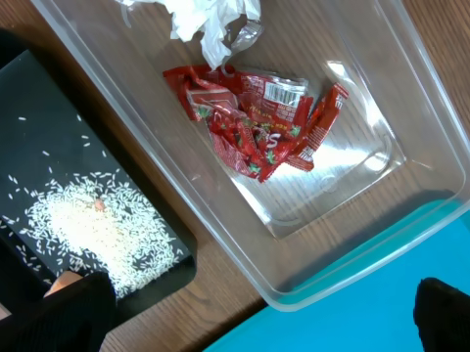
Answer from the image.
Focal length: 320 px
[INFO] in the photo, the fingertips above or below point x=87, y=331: above
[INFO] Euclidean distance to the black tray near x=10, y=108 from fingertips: 32.7 cm
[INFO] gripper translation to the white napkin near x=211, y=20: left 3.9 cm, up 7.3 cm and forward 18.9 cm
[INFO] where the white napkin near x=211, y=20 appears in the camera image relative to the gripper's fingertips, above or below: above
